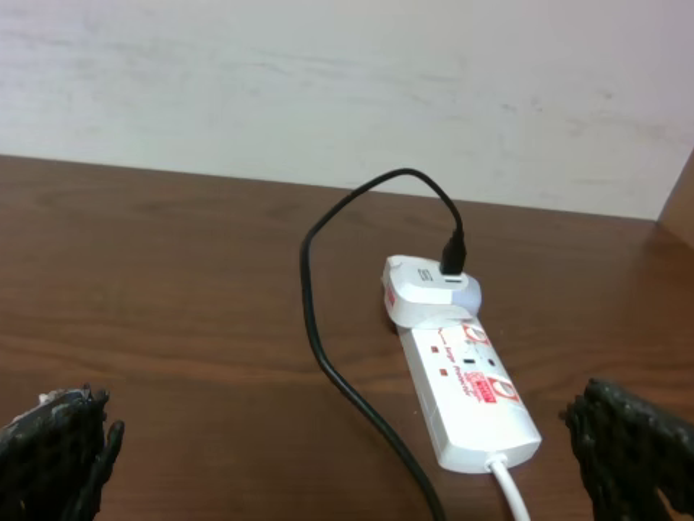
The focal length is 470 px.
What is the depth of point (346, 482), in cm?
25.7
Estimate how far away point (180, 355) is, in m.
0.32
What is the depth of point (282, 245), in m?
0.47
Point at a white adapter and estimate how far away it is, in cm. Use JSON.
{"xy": [483, 431], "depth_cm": 27.1}
